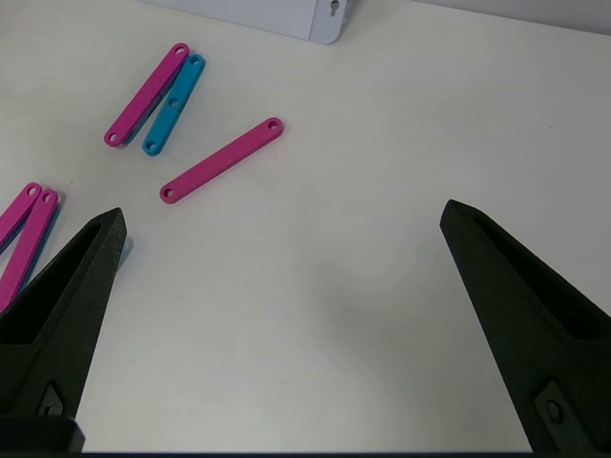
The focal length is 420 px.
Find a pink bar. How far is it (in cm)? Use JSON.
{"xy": [266, 131], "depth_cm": 37.0}
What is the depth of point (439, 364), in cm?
29.1
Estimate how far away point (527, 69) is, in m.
0.356
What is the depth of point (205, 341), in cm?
32.7
